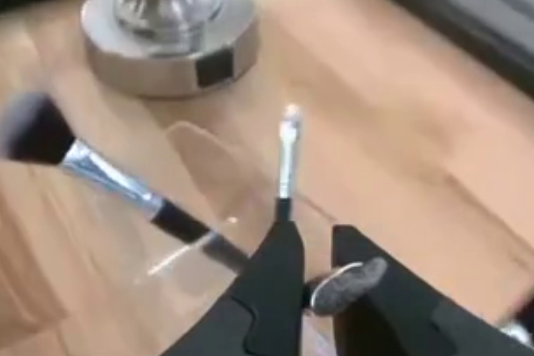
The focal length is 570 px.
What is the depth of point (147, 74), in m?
0.370
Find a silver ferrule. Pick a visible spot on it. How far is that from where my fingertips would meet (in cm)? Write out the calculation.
Where the fingertips would meet: pixel (316, 242), depth ≈ 10.9 cm
Silver ferrule: pixel (81, 162), depth ≈ 21.6 cm
Ahead = object depth - fingertip depth = 21.6 - 10.9 = 10.7 cm
Right of the fingertips ≈ -7.9 cm
Down from the fingertips ≈ -1.2 cm
Distance = √(ahead² + right² + down²) = √(10.7² + (-7.9)² + (-1.2)²) = 13.4 cm
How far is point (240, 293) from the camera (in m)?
0.076
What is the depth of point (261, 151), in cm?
34.6
